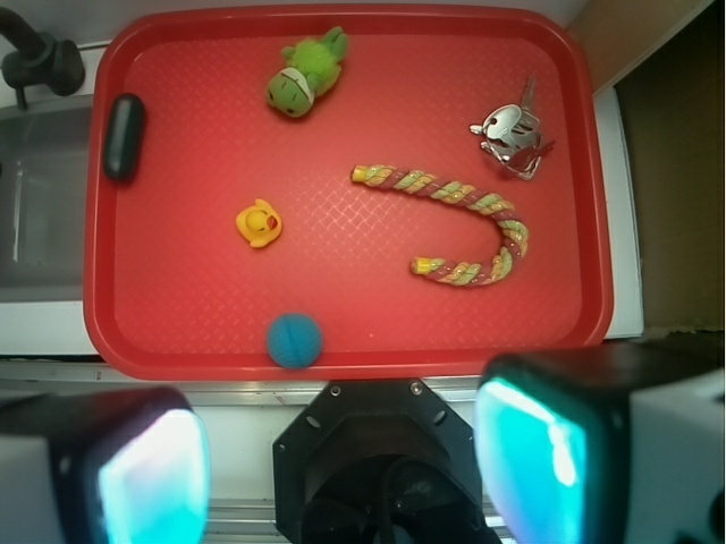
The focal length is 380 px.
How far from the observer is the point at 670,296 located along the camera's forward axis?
27.8 cm

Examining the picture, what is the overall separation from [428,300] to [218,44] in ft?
0.93

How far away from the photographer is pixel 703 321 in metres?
0.25

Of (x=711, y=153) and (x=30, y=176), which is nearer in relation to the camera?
(x=711, y=153)

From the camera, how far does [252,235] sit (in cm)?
29.3

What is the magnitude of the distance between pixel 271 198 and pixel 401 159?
110 millimetres

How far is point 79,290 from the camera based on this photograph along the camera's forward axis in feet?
1.02

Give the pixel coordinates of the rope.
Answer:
[492,204]

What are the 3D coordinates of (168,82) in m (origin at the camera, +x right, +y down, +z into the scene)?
(-0.151, -0.167, 0.308)

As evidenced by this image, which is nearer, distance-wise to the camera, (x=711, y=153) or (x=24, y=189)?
(x=711, y=153)

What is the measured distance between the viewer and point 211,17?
0.986 feet

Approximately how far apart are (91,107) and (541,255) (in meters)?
0.41

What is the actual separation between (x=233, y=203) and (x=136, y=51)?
166mm

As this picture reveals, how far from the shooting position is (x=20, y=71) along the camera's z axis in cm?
28.5

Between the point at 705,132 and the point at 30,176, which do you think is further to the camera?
the point at 30,176

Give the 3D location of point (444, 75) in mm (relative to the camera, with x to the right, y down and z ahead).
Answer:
(84, -172, 311)

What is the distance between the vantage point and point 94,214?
289 millimetres

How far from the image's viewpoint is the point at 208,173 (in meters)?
0.30
